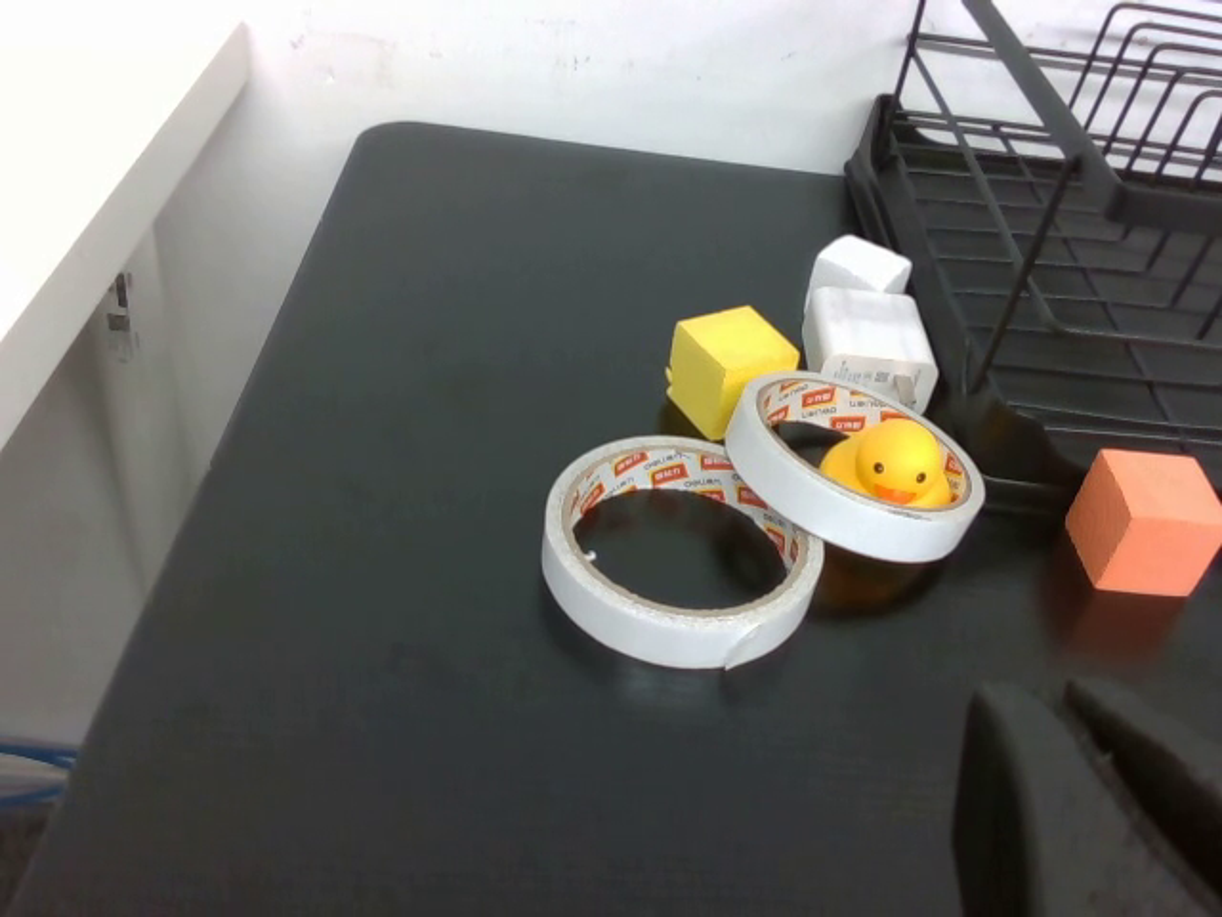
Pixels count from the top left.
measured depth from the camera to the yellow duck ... 39.5 cm
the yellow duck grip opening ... 4.0 cm
